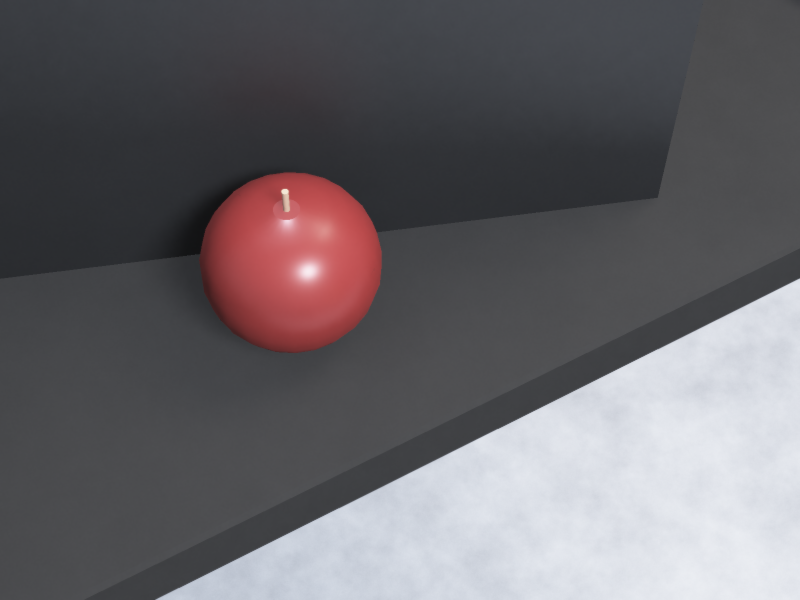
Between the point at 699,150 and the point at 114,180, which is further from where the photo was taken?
the point at 699,150

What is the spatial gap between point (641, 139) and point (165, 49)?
7.77 inches

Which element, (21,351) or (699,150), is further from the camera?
(699,150)

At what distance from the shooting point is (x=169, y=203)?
575 millimetres

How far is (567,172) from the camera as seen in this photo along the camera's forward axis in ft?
1.965

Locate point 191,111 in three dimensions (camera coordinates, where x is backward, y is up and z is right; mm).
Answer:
(-535, 69, -76)

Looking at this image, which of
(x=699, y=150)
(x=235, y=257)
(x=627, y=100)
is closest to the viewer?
(x=235, y=257)

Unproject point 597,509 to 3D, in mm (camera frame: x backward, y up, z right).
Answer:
(-1327, -190, 179)

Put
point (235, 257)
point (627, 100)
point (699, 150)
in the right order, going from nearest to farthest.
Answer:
point (235, 257) → point (627, 100) → point (699, 150)

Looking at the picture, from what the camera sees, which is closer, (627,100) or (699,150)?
(627,100)

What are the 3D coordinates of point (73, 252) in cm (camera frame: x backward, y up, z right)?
(-58.9, 1.9, -13.1)

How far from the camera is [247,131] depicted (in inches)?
21.61

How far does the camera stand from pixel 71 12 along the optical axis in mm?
489

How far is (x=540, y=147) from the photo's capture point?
58.4 cm

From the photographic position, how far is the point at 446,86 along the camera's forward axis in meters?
0.547

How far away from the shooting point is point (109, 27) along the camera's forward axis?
1.630ft

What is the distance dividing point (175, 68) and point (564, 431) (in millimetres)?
912

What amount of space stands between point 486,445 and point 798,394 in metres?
0.306

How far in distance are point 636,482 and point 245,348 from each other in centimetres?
82.9

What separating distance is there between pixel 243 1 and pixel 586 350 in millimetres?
193

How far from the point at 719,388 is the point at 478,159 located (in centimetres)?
87.7

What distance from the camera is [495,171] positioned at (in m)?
0.591

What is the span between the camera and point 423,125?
0.562 metres
